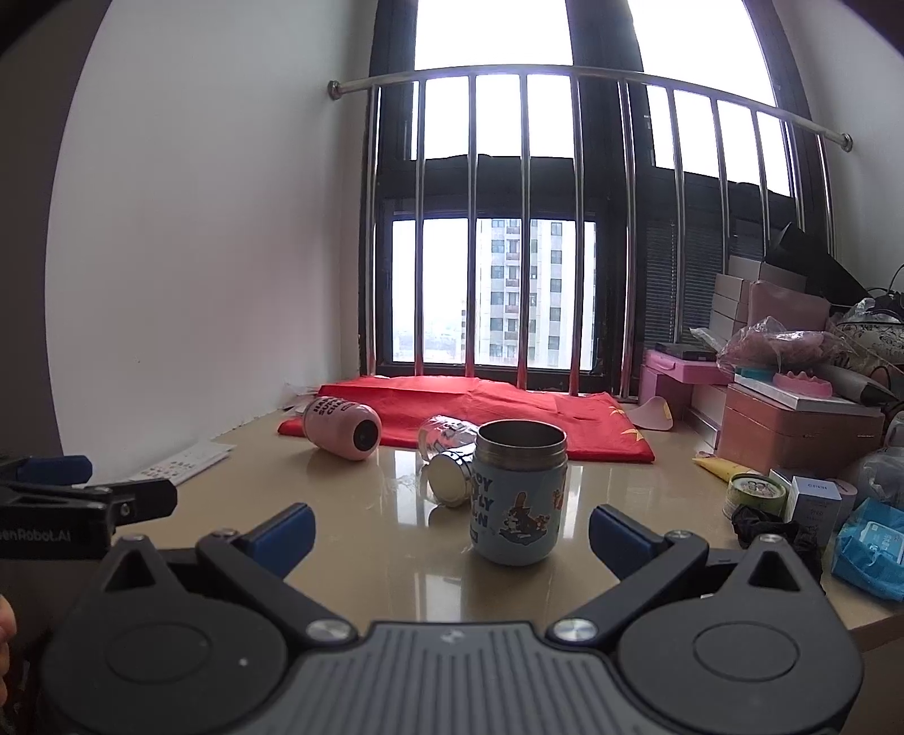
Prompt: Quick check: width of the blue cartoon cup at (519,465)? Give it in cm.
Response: 7 centimetres

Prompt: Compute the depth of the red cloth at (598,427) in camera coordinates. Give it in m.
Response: 0.73 metres

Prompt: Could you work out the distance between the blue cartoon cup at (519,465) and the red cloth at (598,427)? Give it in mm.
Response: 467 millimetres

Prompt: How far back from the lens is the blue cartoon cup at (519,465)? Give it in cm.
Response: 32 centimetres

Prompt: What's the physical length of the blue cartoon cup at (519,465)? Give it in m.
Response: 0.13 metres

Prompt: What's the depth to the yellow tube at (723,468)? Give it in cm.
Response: 51 centimetres

